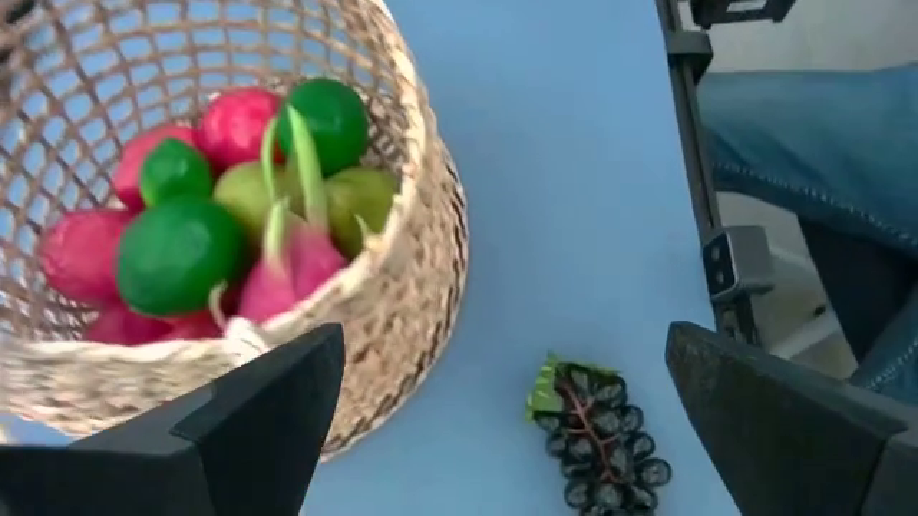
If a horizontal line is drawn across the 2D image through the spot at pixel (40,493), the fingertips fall above it.
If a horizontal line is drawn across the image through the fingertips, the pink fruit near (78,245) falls above it.
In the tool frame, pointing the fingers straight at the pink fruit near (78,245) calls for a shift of 28.8 cm left and 4.6 cm down.
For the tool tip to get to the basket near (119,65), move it 27.2 cm left, 7.7 cm up and 28.2 cm forward.
